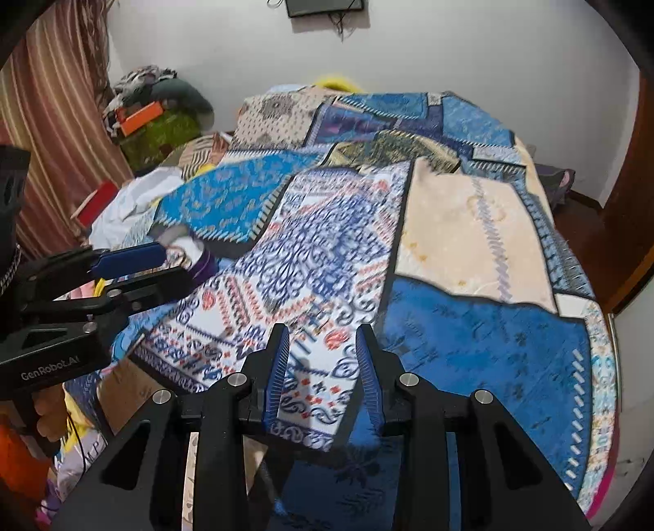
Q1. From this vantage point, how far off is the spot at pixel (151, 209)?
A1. around 361 mm

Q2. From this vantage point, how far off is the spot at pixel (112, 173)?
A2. around 1249 mm

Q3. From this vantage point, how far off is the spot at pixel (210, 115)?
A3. around 1447 mm

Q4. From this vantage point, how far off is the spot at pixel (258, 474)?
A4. around 88 mm

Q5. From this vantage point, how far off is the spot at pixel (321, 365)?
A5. around 142 mm

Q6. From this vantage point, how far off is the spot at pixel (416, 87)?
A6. around 1036 mm

